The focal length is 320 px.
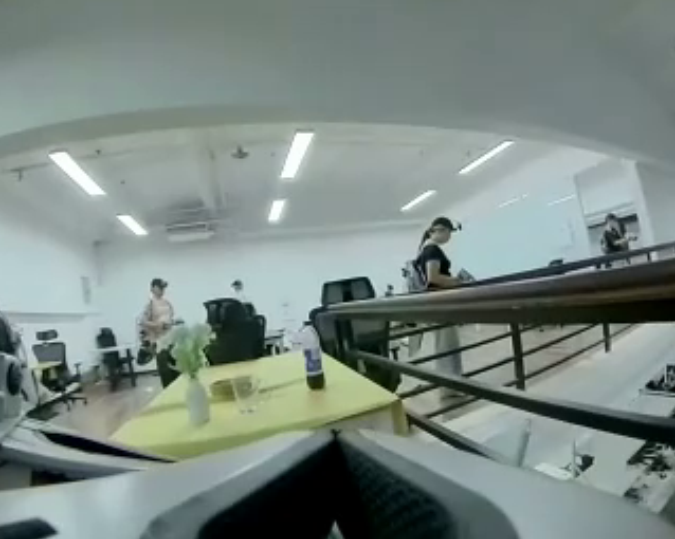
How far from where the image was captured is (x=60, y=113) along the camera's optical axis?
51.00 inches

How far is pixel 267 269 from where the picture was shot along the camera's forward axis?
5.535 metres

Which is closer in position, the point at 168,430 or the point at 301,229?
the point at 168,430

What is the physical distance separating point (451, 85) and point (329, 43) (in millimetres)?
894

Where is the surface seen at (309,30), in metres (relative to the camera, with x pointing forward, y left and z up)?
(1.729, 0.170, 1.492)

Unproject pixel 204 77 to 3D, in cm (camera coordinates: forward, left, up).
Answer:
(153.6, 73.0, 106.2)

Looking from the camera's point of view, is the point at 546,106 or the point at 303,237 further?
the point at 303,237

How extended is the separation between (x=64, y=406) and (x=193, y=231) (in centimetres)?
361.1

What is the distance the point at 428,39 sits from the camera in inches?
77.37

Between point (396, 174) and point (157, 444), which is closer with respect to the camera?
point (157, 444)

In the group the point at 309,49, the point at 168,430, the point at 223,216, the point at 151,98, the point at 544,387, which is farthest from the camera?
the point at 223,216

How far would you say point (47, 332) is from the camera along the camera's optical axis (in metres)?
3.592

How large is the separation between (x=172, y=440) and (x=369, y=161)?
18.053ft

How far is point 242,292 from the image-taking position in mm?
5405

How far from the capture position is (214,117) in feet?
5.420

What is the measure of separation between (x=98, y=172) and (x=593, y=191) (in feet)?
25.124

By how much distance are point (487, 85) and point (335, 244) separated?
3918 millimetres

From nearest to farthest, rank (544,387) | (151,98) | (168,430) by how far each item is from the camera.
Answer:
(168,430) < (151,98) < (544,387)

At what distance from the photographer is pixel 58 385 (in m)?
3.585

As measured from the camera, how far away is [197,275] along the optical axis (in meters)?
5.520

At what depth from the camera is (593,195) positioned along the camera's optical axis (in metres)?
4.259

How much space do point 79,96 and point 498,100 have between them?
108.36 inches

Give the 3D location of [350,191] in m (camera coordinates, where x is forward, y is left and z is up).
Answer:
(5.604, -0.228, 1.398)
